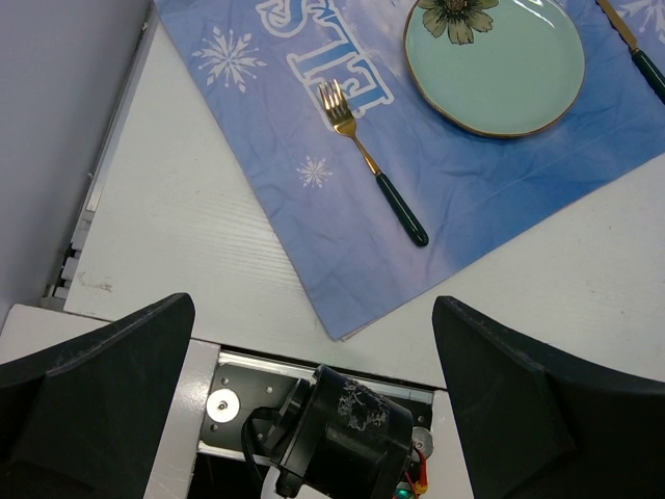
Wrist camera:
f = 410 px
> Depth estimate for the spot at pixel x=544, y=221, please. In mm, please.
Around 417 mm
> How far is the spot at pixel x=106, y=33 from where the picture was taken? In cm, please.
Around 40.2 cm
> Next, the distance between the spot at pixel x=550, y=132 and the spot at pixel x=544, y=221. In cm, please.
Around 9.9 cm
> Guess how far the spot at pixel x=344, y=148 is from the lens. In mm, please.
Around 410 mm
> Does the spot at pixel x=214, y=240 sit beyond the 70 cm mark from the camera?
No
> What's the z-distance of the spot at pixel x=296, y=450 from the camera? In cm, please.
Around 22.6 cm
